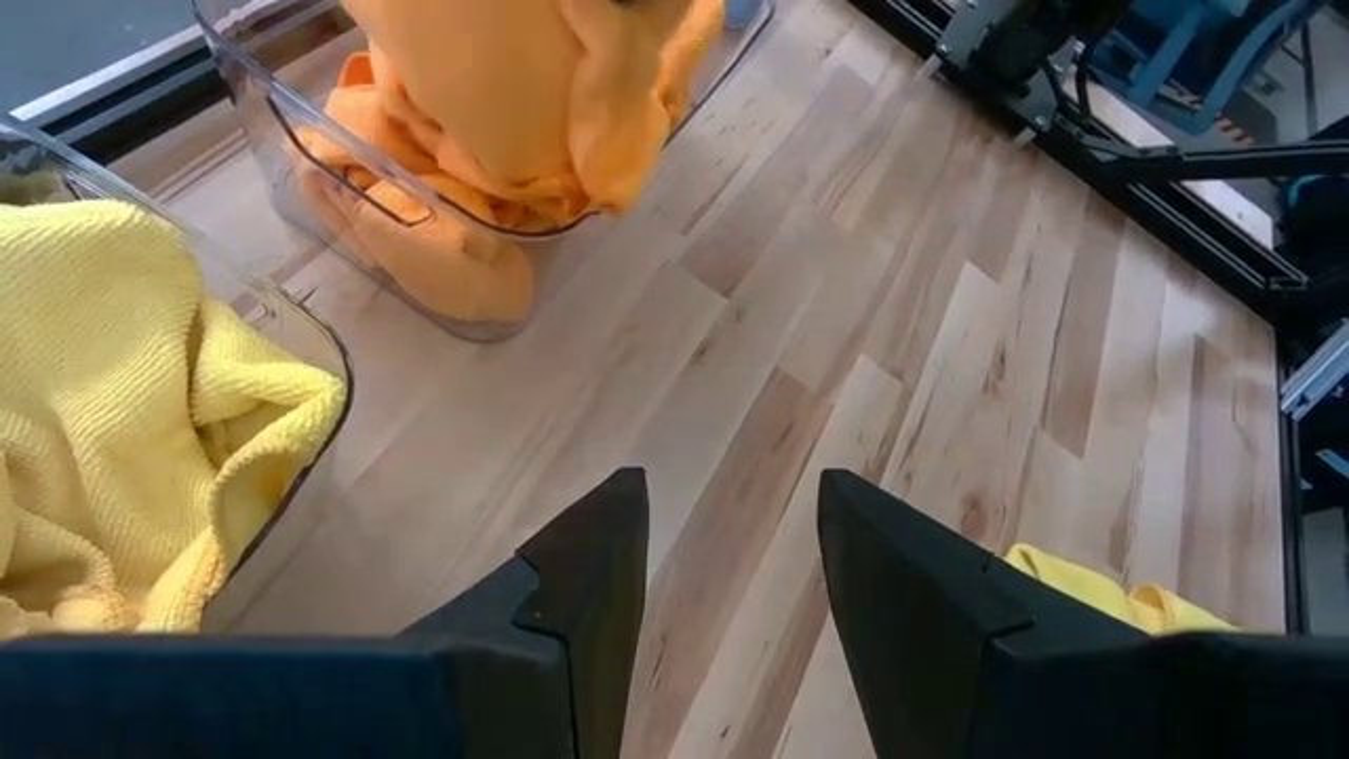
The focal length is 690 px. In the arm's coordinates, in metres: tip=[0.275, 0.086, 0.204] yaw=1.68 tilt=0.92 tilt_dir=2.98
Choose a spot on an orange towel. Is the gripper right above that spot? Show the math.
Orange towel: pixel (517, 95)
Where the gripper would land: (531, 672)
Offset right in the image ≈ -0.047 m
Offset up in the image ≈ 0.186 m
Image right, in the arm's axes = (cos(yaw), sin(yaw)) = (cos(1.68), sin(1.68)) = (-0.109, 0.994)
Image up, in the arm's axes = (-sin(yaw), cos(yaw)) = (-0.994, -0.109)
Move = offset right × image right + offset up × image up = -0.047 × (-0.109, 0.994) + 0.186 × (-0.994, -0.109) = (-0.180, -0.067) m
New position = tip + move = (0.275, 0.086) + (-0.180, -0.067) = (0.095, 0.019) m
Length of the move = √((-0.180)² + (-0.067)²) = 0.192 m
Lined up (within 0.02 m)? 0.192 ≥ 0.02, so no
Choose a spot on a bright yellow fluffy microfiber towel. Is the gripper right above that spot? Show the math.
Bright yellow fluffy microfiber towel: pixel (165, 418)
Where the gripper would land: (531, 672)
Offset right in the image ≈ -0.134 m
Offset up in the image ≈ 0.057 m
Image right, in the arm's axes = (cos(yaw), sin(yaw)) = (cos(1.68), sin(1.68)) = (-0.109, 0.994)
Image up, in the arm's axes = (-sin(yaw), cos(yaw)) = (-0.994, -0.109)
Move = offset right × image right + offset up × image up = -0.134 × (-0.109, 0.994) + 0.057 × (-0.994, -0.109) = (-0.042, -0.139) m
New position = tip + move = (0.275, 0.086) + (-0.042, -0.139) = (0.233, -0.053) m
Length of the move = √((-0.042)² + (-0.139)²) = 0.145 m
Lined up (within 0.02 m)? 0.145 ≥ 0.02, so no
